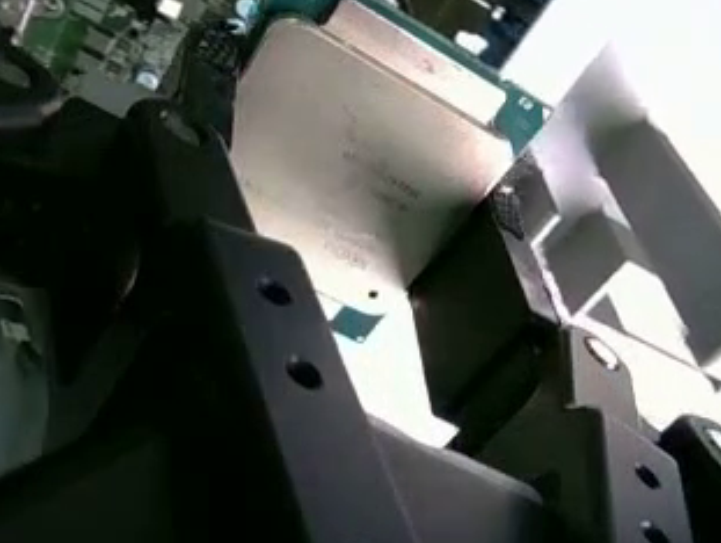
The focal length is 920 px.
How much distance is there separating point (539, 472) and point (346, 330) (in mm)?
62

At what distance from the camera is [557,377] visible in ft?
0.405

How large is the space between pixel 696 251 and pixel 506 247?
22.5 cm

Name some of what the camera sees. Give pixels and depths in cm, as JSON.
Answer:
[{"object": "cpu", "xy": [358, 142], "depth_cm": 14.5}]

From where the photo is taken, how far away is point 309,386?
0.084 meters

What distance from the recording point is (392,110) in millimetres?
142

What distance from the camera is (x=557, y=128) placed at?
413 millimetres

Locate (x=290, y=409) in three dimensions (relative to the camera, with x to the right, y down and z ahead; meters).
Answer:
(-0.006, 0.012, 0.077)

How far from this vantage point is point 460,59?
0.463ft

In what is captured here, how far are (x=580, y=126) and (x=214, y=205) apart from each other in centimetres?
33.5

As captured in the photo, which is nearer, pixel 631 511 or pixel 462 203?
pixel 631 511

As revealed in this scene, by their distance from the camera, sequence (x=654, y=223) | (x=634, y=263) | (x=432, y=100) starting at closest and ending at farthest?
(x=432, y=100) < (x=654, y=223) < (x=634, y=263)

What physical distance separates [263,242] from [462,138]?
0.192ft

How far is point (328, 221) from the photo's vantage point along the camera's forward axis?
152 millimetres

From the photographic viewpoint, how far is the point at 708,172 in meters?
0.431

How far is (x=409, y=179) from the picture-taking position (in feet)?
0.489

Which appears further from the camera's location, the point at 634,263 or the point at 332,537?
the point at 634,263

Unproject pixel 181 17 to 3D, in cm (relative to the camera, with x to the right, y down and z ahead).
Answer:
(-6.9, -9.7, 35.3)
